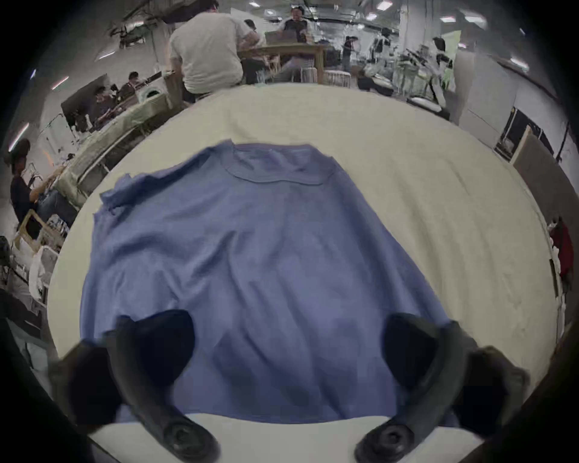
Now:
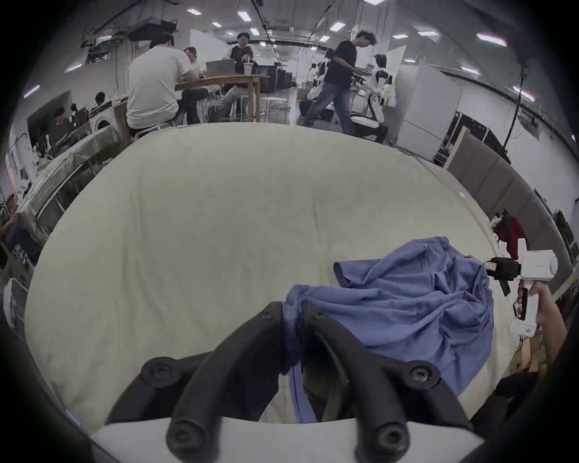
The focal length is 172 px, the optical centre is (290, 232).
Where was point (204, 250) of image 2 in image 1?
[401, 199]
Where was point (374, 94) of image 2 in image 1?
[435, 76]
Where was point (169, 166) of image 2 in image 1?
[277, 109]
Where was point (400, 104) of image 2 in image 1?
[460, 90]
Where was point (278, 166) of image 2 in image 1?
[409, 129]
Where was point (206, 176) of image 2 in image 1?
[342, 122]
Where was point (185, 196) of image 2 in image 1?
[331, 136]
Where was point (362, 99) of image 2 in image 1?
[422, 81]
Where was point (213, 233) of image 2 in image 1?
[399, 181]
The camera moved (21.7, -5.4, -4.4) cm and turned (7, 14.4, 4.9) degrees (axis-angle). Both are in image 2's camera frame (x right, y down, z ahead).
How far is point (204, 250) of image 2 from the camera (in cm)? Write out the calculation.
In image 1: (401, 199)
Lens distortion: too large to triangulate
Depth by eye ≈ 25.0 cm
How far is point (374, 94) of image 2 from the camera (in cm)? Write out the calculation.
In image 1: (435, 76)
Lens distortion: too large to triangulate
Depth by eye ≈ 184.9 cm
